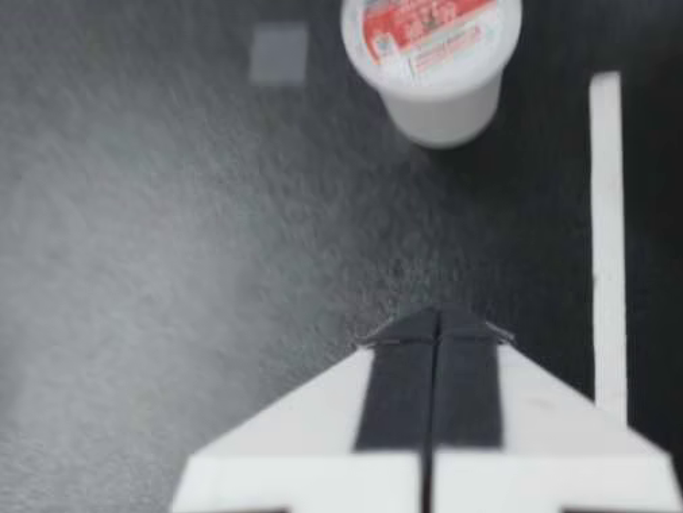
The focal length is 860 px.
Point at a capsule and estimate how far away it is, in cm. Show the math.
Pixel: (432, 53)
Opposite edges: (357, 74), (502, 74)
Size in the image = 502 - 357 = 145 px
Actual size ≈ 4.0 cm
Distance = focal length × actual size / size in the image = 860 × 4.0 / 145 = 23.7 cm
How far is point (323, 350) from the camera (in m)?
0.258
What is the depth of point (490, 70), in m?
0.233
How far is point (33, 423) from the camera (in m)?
0.262
